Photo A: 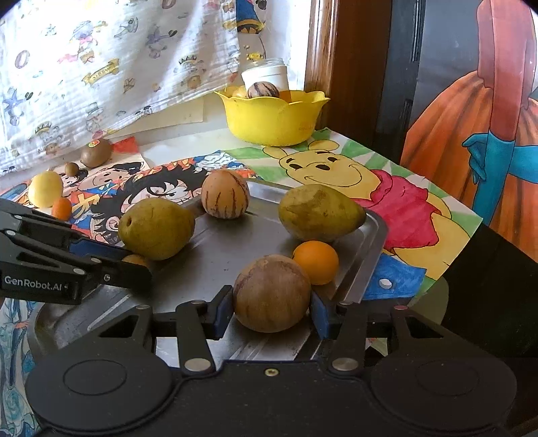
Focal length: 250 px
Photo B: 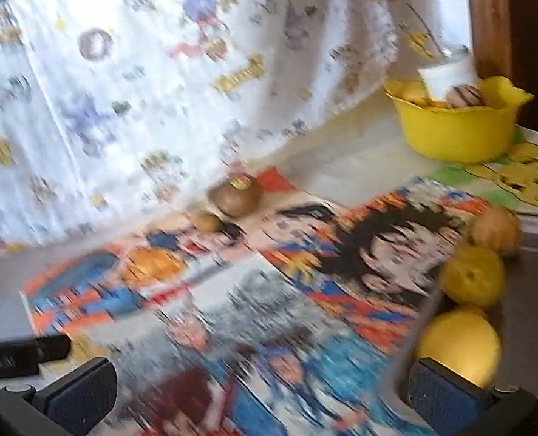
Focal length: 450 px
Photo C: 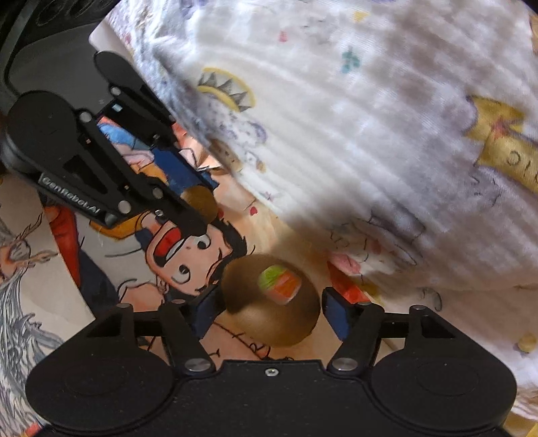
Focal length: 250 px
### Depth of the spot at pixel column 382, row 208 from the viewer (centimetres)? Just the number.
9.6

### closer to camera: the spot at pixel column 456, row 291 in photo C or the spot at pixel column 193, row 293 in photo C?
spot at pixel column 456, row 291 in photo C

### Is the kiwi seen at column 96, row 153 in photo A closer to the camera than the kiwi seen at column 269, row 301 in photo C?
no

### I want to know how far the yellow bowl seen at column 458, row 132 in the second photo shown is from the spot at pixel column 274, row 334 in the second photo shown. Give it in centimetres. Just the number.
37.2

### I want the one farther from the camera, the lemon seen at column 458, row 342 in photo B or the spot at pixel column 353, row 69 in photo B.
spot at pixel column 353, row 69 in photo B

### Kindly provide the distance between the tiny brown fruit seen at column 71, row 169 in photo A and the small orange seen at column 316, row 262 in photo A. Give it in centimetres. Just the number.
44.0

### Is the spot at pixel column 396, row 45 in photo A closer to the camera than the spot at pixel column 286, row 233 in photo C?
no

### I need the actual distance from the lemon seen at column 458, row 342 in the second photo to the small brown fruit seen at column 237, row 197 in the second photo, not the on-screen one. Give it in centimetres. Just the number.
33.8

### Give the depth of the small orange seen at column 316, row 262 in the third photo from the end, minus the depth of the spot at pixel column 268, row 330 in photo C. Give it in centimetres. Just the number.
4.7

